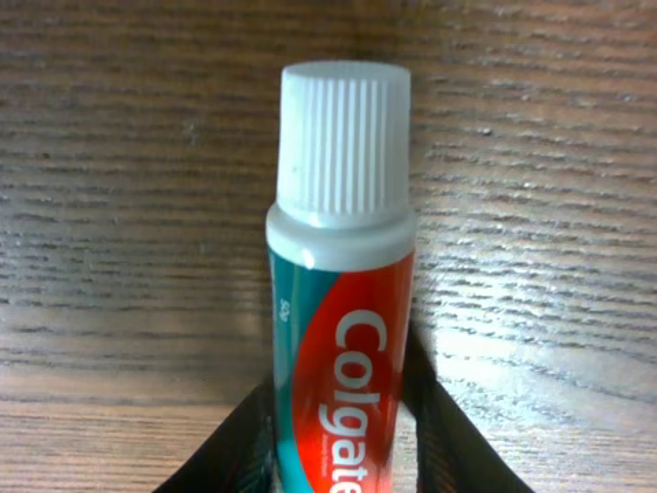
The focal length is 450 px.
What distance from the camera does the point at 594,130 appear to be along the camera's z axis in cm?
7.2

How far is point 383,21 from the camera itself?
2.54 inches

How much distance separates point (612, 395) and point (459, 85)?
7.8cm

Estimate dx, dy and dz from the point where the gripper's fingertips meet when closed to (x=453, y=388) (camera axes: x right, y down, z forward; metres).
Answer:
(0.026, -0.004, 0.002)

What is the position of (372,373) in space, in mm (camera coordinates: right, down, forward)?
(7, 20, 72)

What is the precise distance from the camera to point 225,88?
0.226 ft

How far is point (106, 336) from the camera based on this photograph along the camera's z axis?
0.090 m

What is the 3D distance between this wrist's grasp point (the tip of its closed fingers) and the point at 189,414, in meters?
0.033

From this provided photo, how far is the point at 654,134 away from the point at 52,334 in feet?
0.384

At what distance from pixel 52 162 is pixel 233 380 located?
0.177ft

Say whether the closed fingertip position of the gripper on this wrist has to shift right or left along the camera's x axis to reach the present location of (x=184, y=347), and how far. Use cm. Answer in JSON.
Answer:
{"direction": "left", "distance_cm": 3.1}

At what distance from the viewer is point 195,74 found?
0.223 feet

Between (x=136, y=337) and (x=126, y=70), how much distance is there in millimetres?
51

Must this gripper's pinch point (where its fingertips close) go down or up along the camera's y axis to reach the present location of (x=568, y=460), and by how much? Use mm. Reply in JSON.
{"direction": "down", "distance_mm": 18}

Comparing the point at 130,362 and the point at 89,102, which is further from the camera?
the point at 130,362

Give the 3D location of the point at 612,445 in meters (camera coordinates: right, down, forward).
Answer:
(0.068, 0.048, 0.105)

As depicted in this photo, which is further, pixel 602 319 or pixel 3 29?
pixel 602 319

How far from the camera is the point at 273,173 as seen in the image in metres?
0.075

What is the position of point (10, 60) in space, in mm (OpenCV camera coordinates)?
(-48, -28, 67)

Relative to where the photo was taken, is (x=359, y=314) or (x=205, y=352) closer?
(x=359, y=314)

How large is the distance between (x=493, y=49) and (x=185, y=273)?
65 millimetres

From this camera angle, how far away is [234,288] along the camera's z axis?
0.085 meters

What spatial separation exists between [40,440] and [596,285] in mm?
126

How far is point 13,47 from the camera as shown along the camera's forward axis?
6.6 centimetres

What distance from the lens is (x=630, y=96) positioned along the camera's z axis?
6.9 cm
